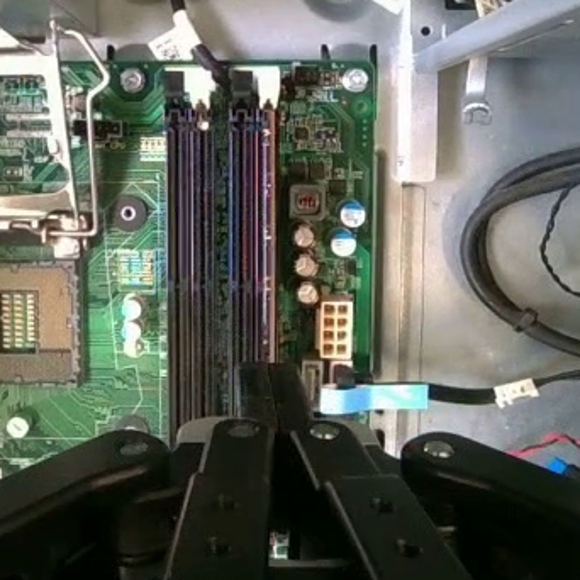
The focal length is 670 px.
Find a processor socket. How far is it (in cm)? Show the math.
Pixel: (19, 321)
Edge pixels: (18, 265), (18, 382)
Size in the image = 382 − 265 = 117 px
Real size ≈ 4.0 cm
Depth = focal length × real size / size in the image = 670 × 4.0 / 117 = 22.9 cm
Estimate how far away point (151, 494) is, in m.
0.106
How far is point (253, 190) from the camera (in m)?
0.215
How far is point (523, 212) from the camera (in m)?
0.234
